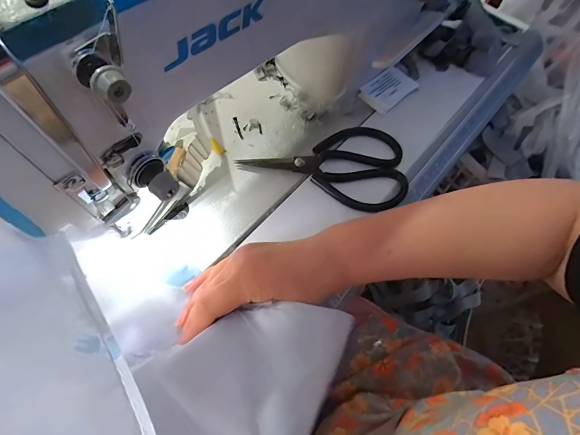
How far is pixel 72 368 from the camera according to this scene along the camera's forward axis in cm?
15.0

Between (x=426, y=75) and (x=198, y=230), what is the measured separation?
392mm

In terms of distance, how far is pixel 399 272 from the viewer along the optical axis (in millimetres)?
285

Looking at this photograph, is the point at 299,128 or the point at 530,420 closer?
the point at 530,420

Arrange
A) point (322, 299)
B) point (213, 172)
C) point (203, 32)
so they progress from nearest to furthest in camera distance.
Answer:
point (203, 32)
point (322, 299)
point (213, 172)

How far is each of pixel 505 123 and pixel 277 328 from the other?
22.01 inches

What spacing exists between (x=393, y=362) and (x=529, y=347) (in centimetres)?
65.4

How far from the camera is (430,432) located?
243mm

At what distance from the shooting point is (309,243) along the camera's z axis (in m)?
0.279

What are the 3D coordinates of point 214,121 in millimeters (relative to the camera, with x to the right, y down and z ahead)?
(-91, -115, 395)

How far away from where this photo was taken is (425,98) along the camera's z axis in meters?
0.504

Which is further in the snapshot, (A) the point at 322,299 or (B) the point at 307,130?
(B) the point at 307,130

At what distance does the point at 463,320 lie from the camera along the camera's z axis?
64.0 centimetres

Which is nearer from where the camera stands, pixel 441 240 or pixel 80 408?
pixel 80 408

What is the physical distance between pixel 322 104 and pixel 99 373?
1.176ft

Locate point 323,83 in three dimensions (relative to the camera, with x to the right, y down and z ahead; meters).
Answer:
(0.040, -0.161, 0.395)

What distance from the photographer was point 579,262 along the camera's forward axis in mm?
283

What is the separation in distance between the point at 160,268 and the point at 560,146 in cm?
70.4

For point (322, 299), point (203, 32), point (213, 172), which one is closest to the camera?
point (203, 32)

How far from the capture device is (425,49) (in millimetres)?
457

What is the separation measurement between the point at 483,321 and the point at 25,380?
114.5 centimetres

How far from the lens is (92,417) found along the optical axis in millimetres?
135

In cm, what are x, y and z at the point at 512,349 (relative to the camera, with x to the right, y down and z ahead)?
(60.4, 35.9, 88.9)
